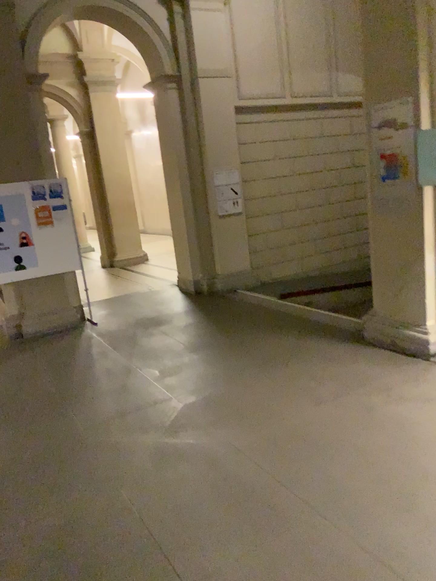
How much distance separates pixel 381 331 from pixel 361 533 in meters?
2.51

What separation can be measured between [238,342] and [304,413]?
1653mm

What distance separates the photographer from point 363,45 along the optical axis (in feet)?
13.1

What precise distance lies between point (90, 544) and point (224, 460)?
0.88 metres

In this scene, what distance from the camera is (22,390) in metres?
4.36

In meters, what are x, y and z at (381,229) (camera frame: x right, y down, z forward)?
(1.45, -0.48, 4.25)

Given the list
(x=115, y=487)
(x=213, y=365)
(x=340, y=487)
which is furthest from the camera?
(x=213, y=365)

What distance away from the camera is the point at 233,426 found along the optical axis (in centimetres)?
327

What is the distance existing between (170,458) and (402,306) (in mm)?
2425

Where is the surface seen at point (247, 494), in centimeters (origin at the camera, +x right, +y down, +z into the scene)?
(16, 111, 253)

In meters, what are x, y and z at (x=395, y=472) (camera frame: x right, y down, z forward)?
(0.95, 1.01, 2.58)

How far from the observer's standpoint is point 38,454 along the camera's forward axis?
3.23 meters

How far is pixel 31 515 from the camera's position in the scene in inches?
102

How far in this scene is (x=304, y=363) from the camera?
423 centimetres

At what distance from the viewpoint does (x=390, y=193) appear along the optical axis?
4047 mm

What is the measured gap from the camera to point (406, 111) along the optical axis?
12.3ft

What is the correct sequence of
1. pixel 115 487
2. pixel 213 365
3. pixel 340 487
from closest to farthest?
pixel 340 487
pixel 115 487
pixel 213 365

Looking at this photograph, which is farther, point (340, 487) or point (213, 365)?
point (213, 365)

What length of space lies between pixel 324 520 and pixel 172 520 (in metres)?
0.74

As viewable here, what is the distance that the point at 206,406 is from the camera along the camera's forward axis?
11.9 ft

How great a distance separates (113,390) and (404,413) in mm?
2322

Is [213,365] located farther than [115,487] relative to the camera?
Yes
